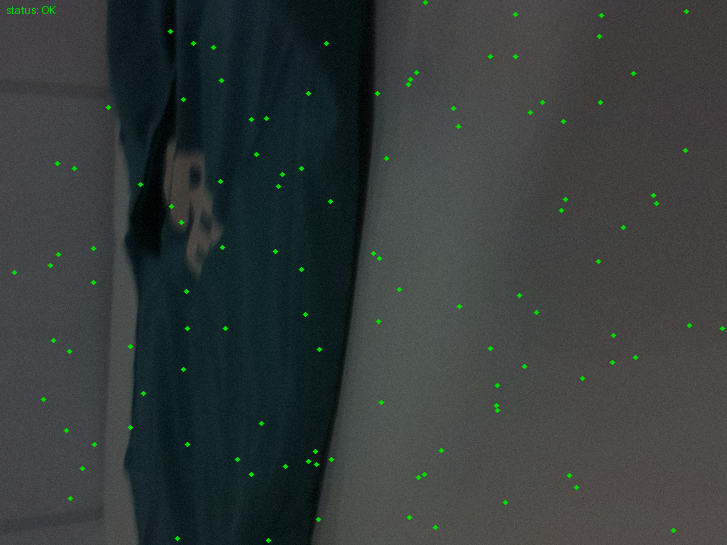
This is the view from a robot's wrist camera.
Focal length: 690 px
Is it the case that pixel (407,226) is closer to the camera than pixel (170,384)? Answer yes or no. Yes
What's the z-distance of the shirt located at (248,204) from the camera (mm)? 289
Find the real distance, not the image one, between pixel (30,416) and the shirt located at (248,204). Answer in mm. 1030
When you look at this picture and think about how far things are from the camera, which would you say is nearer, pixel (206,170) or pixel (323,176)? pixel (323,176)
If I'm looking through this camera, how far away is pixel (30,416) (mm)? 1145
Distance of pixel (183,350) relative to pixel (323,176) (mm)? 263
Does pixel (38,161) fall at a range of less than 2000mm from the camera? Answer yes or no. Yes
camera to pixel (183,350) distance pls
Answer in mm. 438
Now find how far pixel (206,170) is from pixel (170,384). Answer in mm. 171
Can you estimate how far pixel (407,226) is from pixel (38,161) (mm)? 924
